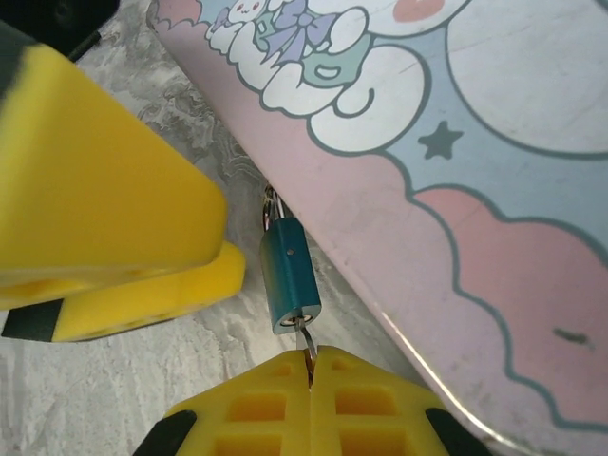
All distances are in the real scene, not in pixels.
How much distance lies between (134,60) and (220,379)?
0.990 feet

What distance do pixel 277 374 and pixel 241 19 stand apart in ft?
0.283

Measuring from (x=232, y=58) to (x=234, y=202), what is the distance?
99 millimetres

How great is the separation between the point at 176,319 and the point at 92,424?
0.066 m

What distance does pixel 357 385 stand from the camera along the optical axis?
72mm

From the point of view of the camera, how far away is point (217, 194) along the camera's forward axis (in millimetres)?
72

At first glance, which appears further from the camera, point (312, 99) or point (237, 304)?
point (237, 304)

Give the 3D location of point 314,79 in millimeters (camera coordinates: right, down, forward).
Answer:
(2, -29, 71)

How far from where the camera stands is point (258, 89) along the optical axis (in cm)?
8.1

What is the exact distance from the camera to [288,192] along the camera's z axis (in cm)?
6.5

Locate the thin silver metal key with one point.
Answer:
(306, 344)

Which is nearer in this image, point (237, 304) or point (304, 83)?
point (304, 83)

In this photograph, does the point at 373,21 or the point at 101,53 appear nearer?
the point at 373,21

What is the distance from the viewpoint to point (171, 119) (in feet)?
0.821

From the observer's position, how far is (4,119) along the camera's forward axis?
0.157 ft

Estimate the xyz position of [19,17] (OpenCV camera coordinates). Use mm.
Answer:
(-84, -62, 108)

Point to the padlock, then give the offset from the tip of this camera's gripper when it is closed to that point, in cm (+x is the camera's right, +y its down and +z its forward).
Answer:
(290, 275), offset (-0.5, -2.4, -0.2)

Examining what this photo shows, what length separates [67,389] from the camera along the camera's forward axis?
0.645 feet

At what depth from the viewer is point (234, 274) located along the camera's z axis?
0.404 feet
